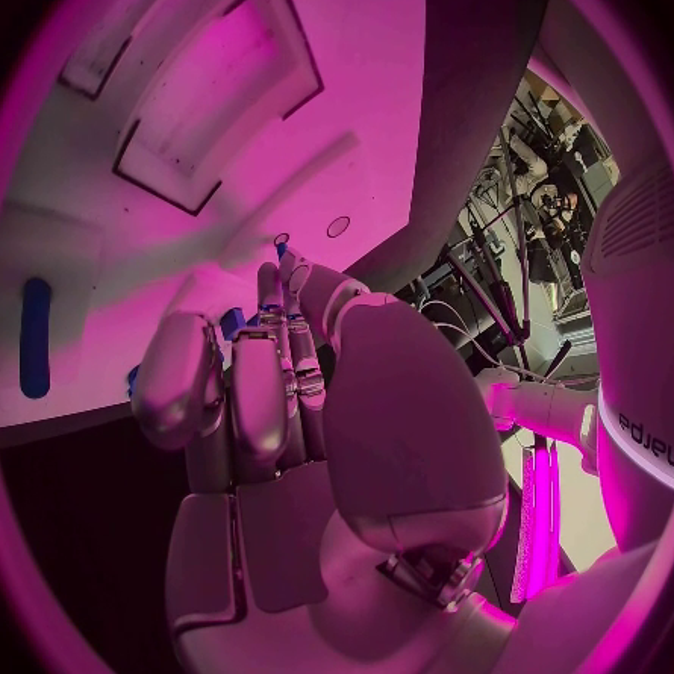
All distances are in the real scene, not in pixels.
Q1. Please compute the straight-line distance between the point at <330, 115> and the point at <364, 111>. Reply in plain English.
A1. Best guess: 2.0 cm.

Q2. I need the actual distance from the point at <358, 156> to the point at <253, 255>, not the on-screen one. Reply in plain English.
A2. 8.7 cm or so.

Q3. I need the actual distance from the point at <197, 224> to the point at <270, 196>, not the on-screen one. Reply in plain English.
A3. ~4.4 cm

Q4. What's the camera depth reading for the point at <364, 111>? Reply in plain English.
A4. 8.4 cm, roughly.

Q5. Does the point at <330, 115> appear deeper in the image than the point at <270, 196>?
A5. no

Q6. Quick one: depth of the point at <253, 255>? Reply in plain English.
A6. Its depth is about 13.2 cm.

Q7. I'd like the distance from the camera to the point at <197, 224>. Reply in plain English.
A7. That's 9.2 cm.

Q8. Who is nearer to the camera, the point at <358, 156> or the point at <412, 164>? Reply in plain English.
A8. The point at <358, 156> sits closer.

